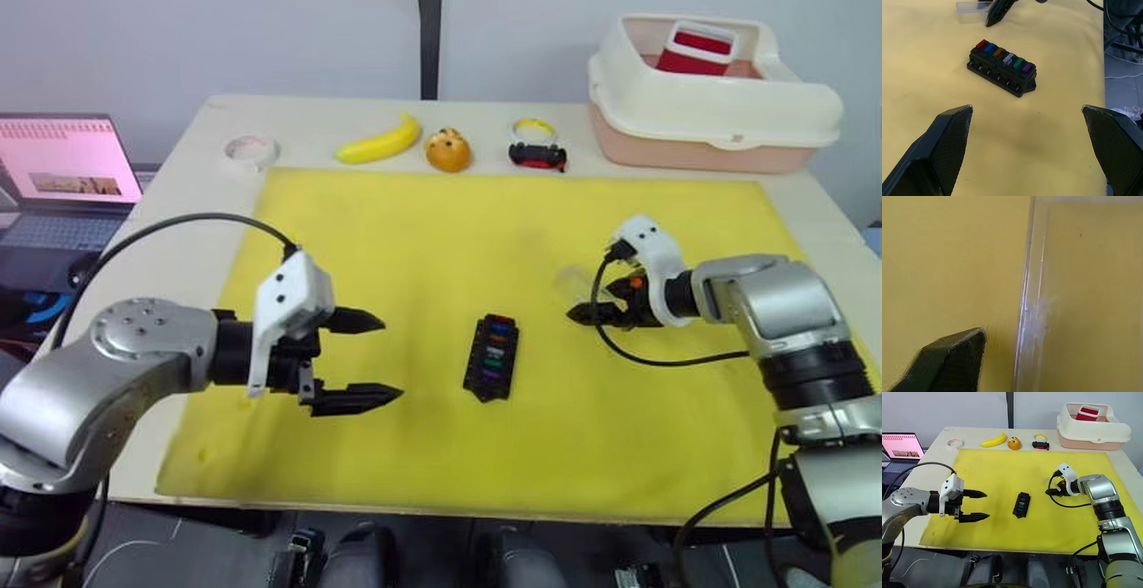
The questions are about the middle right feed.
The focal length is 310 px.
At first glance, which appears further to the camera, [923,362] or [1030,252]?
[1030,252]

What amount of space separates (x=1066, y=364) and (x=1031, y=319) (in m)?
0.019

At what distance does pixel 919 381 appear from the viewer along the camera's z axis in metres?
0.067

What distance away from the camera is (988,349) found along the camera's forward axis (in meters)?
0.106

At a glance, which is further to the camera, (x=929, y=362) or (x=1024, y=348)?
(x=1024, y=348)

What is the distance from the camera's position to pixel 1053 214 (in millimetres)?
107

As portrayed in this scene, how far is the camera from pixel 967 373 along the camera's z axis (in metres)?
0.084

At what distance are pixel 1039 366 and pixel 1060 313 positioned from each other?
0.018 m

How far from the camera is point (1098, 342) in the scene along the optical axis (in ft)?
0.315

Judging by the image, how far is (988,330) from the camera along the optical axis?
0.352 feet

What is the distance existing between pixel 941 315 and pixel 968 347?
0.030m

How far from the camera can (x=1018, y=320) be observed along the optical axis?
0.344 feet

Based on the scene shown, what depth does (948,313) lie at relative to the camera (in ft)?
0.367

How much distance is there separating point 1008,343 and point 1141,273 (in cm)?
4.9

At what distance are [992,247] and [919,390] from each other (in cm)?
6.2

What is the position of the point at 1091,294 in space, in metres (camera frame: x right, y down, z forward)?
(0.026, 0.000, 0.099)

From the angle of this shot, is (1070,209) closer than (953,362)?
No

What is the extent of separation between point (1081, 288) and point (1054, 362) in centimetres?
2.6

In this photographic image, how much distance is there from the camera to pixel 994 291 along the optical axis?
11.0 centimetres

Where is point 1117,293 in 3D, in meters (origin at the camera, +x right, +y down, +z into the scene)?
(0.034, 0.000, 0.097)

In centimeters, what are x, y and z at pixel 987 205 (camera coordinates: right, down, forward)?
(-0.9, -3.2, 11.8)
